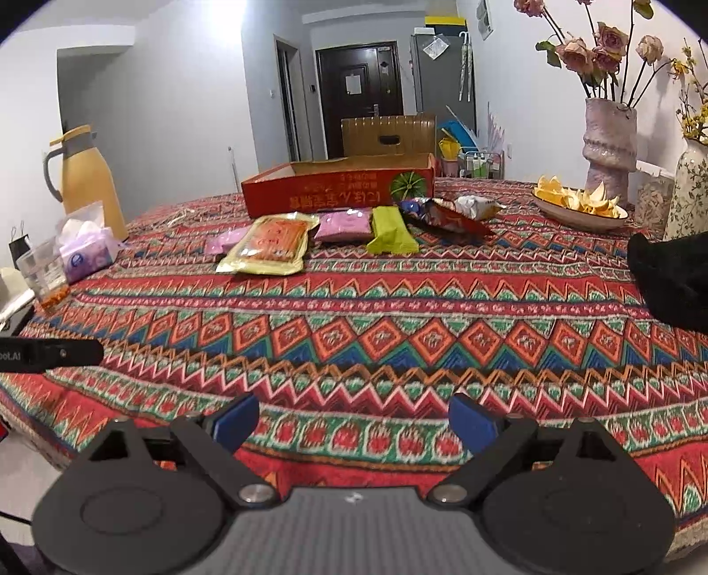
- Guess how far the point at column 257, row 523 is from the lens. No need to be exact.
- 5 cm.
- From where the camera is, is the point at column 243, row 247 the more distant one compared to the point at column 371, row 52? Reply YES or NO.
- NO.
- Estimate the camera's range to the point at column 176, row 339. No need to be exact.
- 26 cm.
- Give the depth of the point at column 401, row 480 relative to the camera. No need to be exact.
- 14 cm.
- How far off is the point at column 459, row 143 from whoever took this picture? No need to be exact.
- 231 cm.
